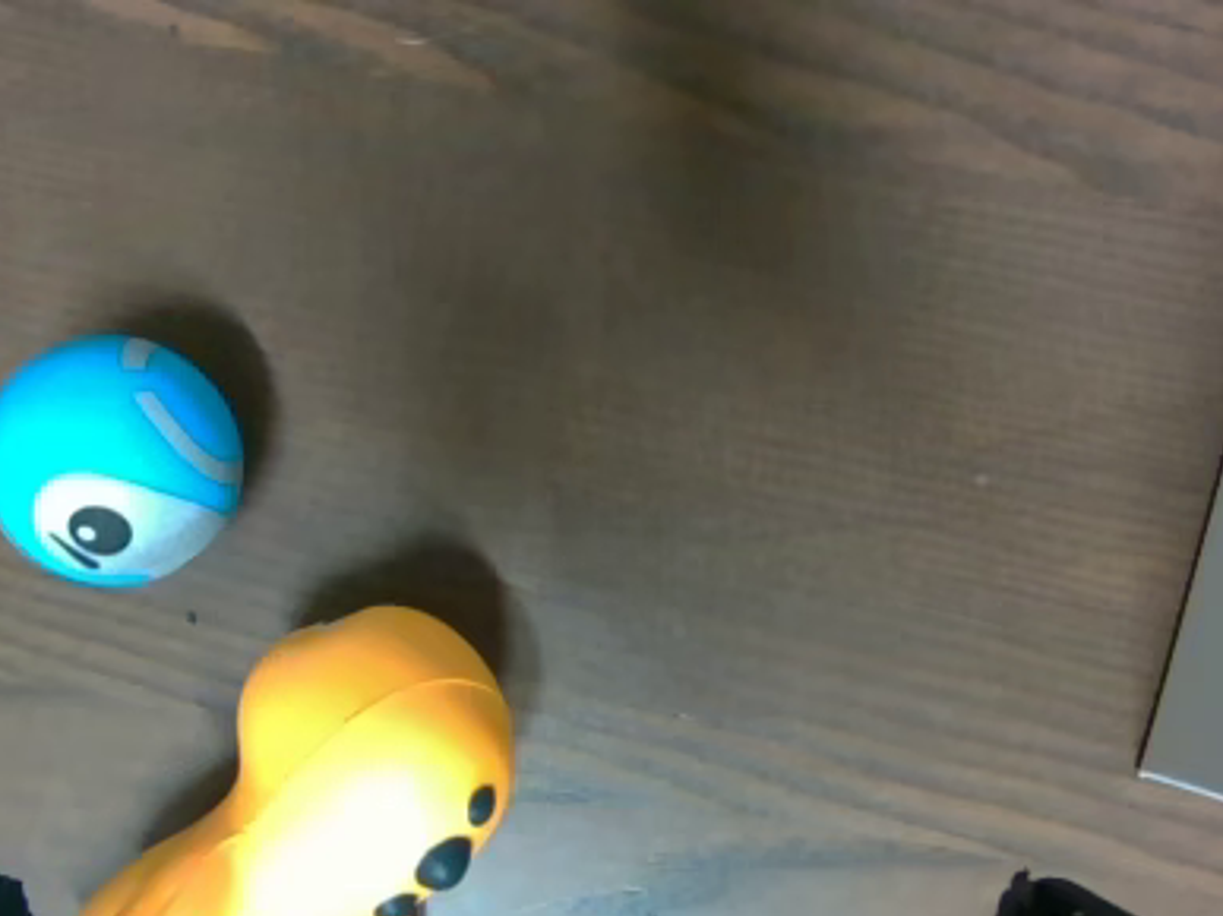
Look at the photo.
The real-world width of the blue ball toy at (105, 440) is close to 2.1 in.
